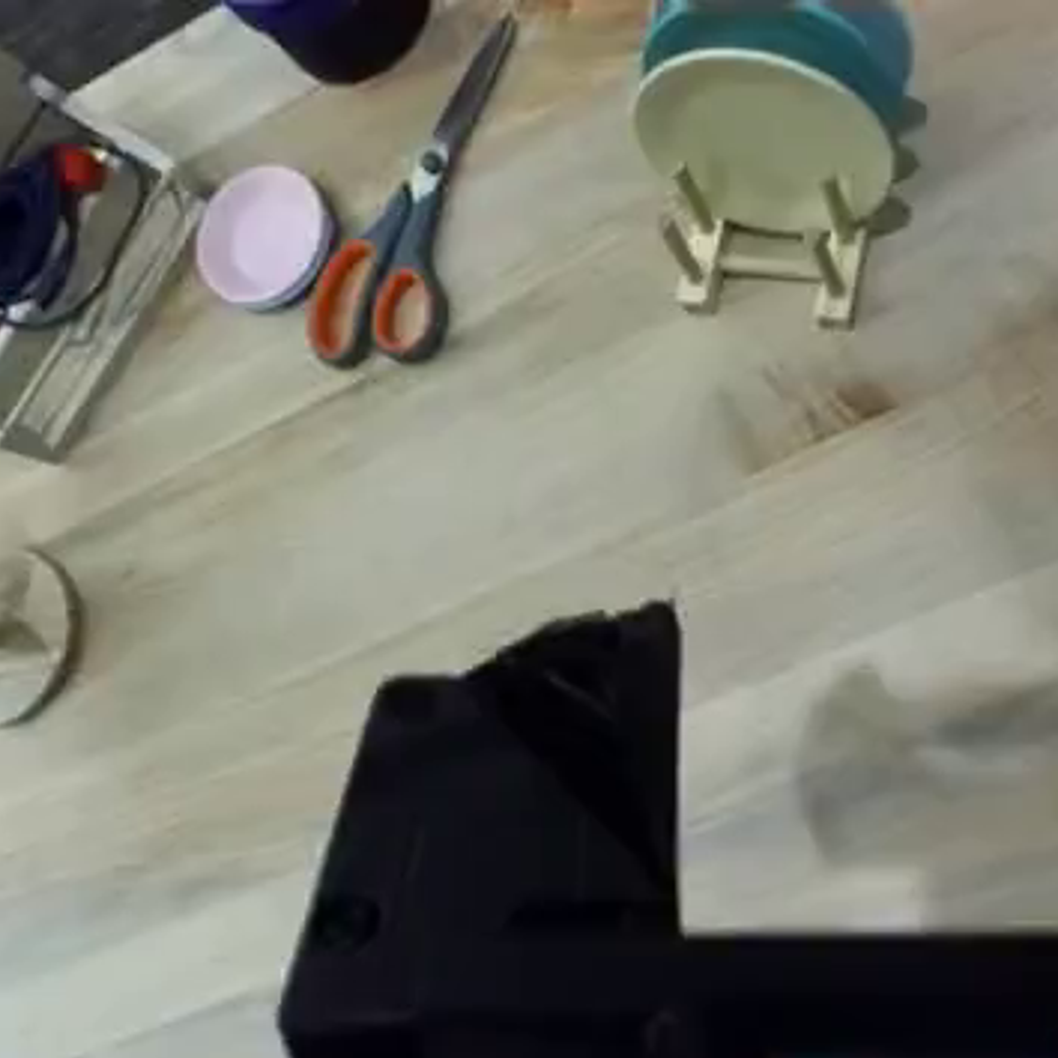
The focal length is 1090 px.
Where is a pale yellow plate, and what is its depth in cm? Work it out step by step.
Location: (742, 118)
Opposite edges: (637, 99), (892, 184)
Size in the image = √((892 − 637)² + (184 − 99)²) = 269 px
True size ≈ 11.2 cm
Distance = focal length × true size ÷ size in the image = 1090 × 11.2 ÷ 269 = 45.4 cm
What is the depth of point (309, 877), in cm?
54.0
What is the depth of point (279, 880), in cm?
54.4
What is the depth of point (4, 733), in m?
0.608
